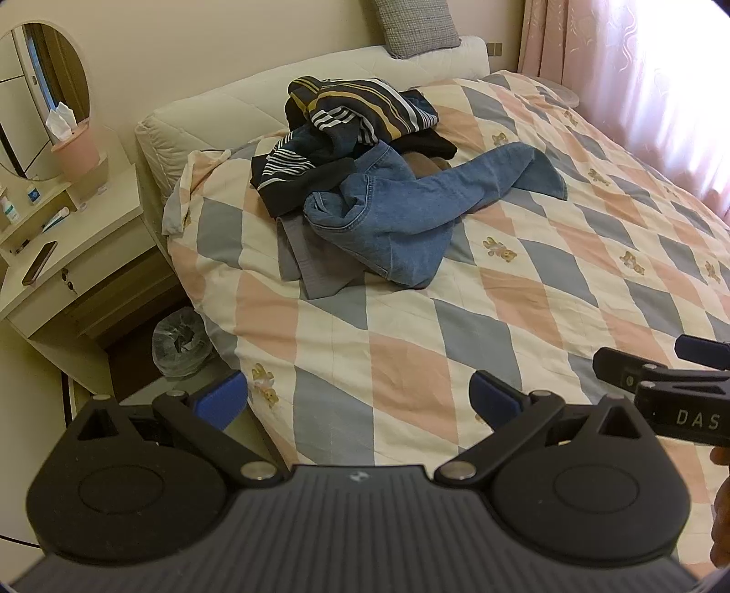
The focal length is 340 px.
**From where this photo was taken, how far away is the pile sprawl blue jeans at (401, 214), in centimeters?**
58.1

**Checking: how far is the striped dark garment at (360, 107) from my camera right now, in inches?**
23.5

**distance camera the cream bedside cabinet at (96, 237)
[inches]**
27.5

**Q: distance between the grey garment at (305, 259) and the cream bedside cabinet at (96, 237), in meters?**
0.622

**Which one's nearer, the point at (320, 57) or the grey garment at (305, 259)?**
grey garment at (305, 259)

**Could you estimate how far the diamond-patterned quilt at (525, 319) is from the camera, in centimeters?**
56.0

